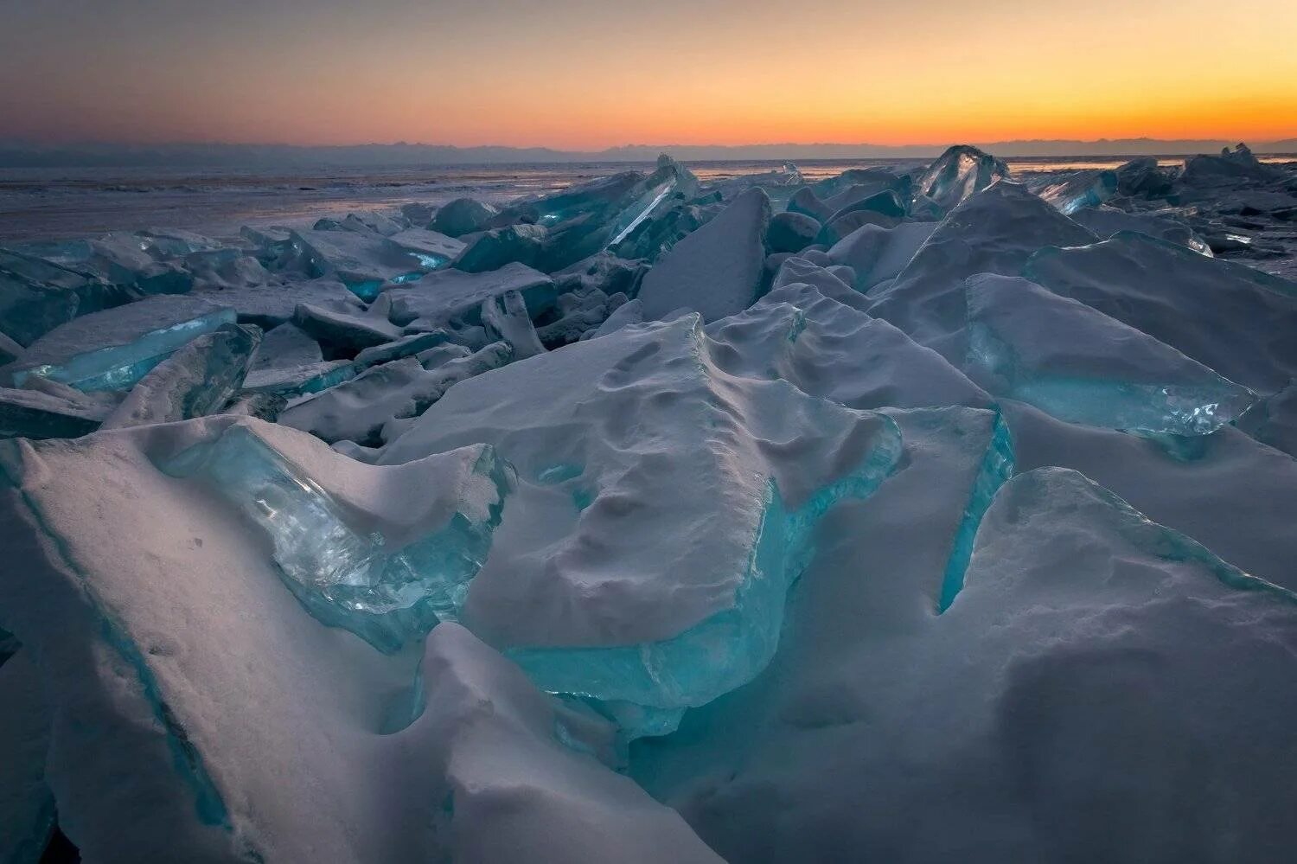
* **object width the ice at pixel (x=642, y=497):** 3.9 feet
